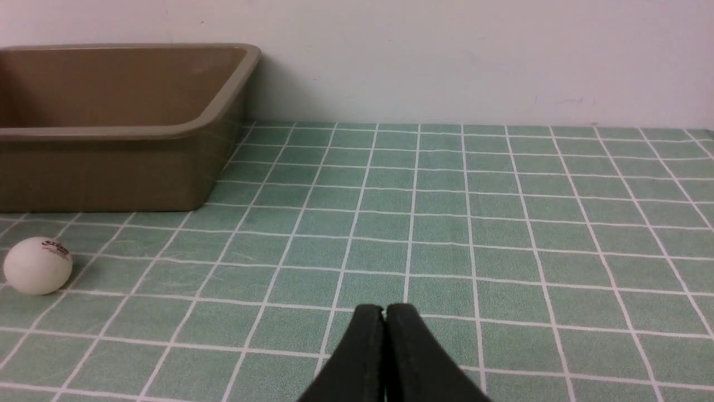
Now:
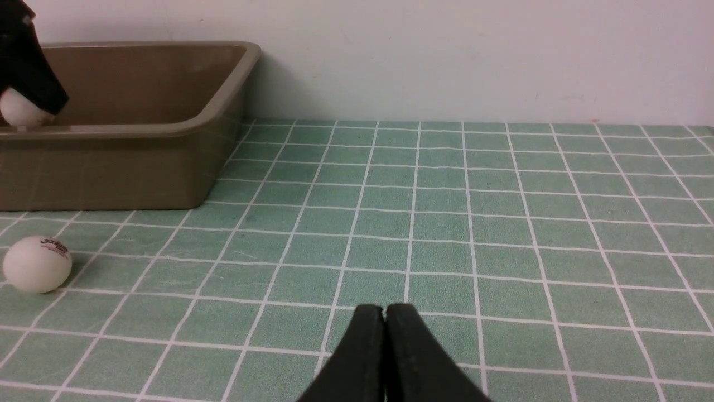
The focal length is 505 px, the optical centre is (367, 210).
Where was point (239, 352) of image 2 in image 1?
[238, 353]
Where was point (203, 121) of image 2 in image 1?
[203, 123]
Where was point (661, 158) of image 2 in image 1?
[660, 161]
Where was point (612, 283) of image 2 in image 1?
[611, 286]
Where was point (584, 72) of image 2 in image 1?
[583, 75]
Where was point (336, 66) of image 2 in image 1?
[336, 68]
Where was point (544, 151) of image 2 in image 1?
[543, 154]
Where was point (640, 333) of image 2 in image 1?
[639, 335]
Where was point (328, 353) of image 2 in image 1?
[327, 355]
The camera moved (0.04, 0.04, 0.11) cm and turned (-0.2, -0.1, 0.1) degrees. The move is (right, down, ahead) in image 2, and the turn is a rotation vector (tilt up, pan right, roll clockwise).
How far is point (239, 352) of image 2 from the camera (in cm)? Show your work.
In image 1: (238, 353)
Lens distortion: small
With the camera's turn undone = (238, 353) rotated by (0.2, 0.1, -0.1) degrees = (239, 351)
Disparity in y = 351 - 352 = -1 px, too small to triangulate
Depth ≈ 31.7 cm
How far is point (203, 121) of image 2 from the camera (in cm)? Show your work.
In image 1: (203, 123)
Lens distortion: small
With the camera's turn undone = (203, 123) rotated by (0.2, 0.1, -0.1) degrees = (204, 122)
Disparity in x = 204 - 203 = 1 px, too small to triangulate
Depth ≈ 38.4 cm
